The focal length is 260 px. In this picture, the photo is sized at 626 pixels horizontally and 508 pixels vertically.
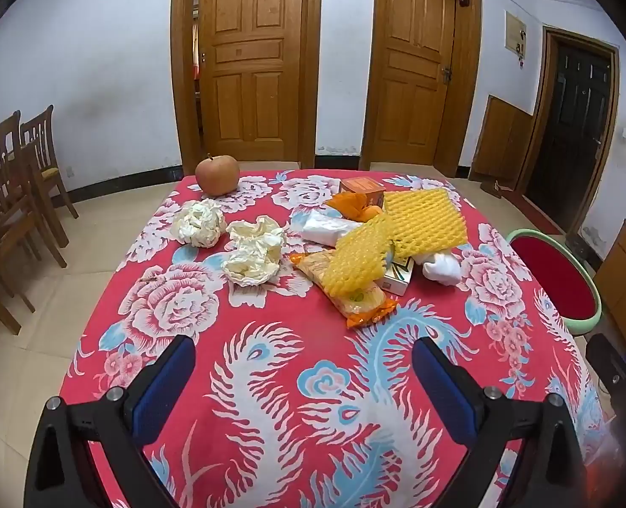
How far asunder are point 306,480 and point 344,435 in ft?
0.132

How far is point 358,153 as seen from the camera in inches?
73.67

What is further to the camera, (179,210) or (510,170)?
(510,170)

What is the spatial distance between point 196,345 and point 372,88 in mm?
1929

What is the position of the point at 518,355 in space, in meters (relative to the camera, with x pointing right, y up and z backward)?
(0.203, -0.097, -0.182)

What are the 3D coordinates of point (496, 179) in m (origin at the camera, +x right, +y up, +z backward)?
(1.904, 0.786, -2.135)

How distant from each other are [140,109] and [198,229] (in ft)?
5.925

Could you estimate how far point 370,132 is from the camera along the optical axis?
1780 mm

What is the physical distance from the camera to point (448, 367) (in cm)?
7.7

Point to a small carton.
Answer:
(399, 277)

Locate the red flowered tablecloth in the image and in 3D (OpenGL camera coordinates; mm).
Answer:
(265, 321), at (-40, -57, -212)

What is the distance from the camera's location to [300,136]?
1.814 metres

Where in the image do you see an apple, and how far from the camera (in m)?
[217,175], 0.355 m

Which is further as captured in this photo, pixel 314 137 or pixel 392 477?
pixel 314 137

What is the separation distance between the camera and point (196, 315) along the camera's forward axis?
21.0 cm

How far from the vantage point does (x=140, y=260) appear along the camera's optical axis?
0.856ft

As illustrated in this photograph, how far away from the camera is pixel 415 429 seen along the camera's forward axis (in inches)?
5.57

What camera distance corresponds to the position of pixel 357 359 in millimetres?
187

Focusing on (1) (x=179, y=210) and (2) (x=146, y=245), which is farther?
(1) (x=179, y=210)

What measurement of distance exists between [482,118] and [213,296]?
2535 mm

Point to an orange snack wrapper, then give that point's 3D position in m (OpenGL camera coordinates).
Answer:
(363, 309), at (0.040, -0.044, -0.203)
